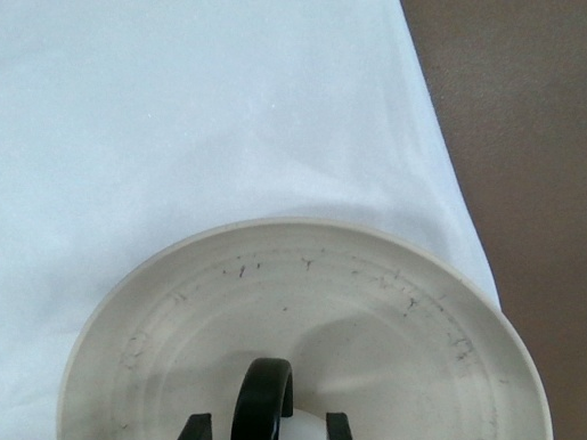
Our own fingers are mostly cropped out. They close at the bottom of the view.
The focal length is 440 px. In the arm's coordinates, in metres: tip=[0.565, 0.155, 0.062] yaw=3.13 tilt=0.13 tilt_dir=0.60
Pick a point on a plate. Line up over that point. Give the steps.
Plate: at (391, 341)
Spot straight below the gripper: (267, 435)
Offset right in the image ≈ 0.050 m
Offset up in the image ≈ 0.023 m
Image right, in the arm's axes = (cos(yaw), sin(yaw)) = (cos(3.13), sin(3.13)) = (-1.000, 0.012)
Image up, in the arm's axes = (-sin(yaw), cos(yaw)) = (-0.012, -1.000)
Move = offset right * image right + offset up * image up = 0.050 * (-1.000, 0.012) + 0.023 * (-0.012, -1.000) = (-0.050, -0.022) m
Goal = tip + move = (0.565, 0.155) + (-0.050, -0.022) = (0.515, 0.133) m
Distance to move = sqrt((-0.050)^2 + (-0.022)^2) = 0.055 m
Already lined up (within 0.02 m)? 0.055 >= 0.02, so no
